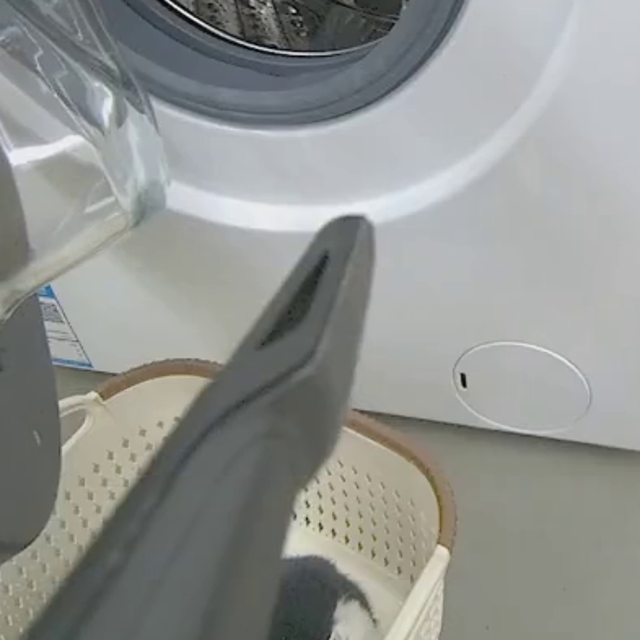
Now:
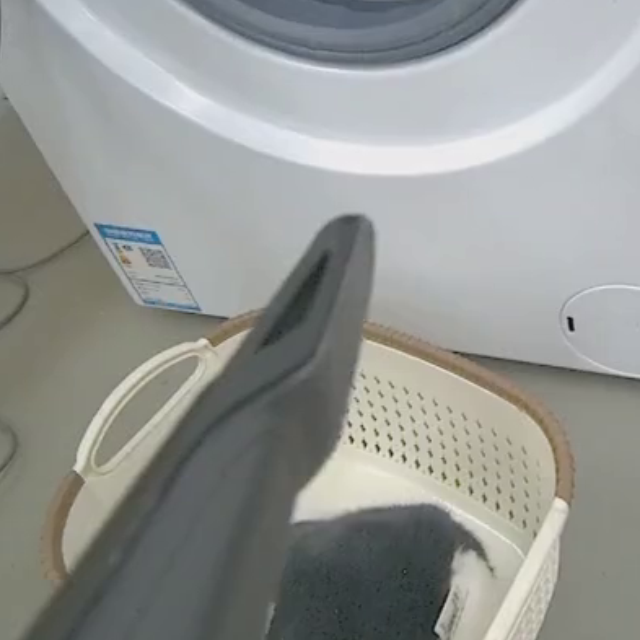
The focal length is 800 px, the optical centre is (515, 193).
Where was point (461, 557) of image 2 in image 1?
[344, 606]
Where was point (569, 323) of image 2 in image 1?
[461, 379]
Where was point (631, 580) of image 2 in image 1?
[514, 632]
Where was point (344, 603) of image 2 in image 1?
out of view
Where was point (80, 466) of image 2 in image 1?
out of view
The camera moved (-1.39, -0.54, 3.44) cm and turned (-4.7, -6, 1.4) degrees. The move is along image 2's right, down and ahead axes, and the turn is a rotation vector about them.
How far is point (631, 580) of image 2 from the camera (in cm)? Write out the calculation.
Match in image 1: (514, 632)
Lens distortion: small
Without the rotation = (514, 632) rotated by (4.7, 6, -1.4) degrees = (606, 551)
Disparity in y = 551 - 580 = -29 px
Pixels from centre = 551 - 193 = 358 px
Depth = (focal length * move down - pixels from centre * move ahead) / disparity = (800 * (-0.54) - 358 * 3.44) / (-29) = (-432 - 1231.52) / (-29) = -1663.52 / (-29) = 57.4 cm
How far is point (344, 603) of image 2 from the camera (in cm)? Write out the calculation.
Match in image 1: out of view, so can't triangulate
Depth ≈ 45.6 cm
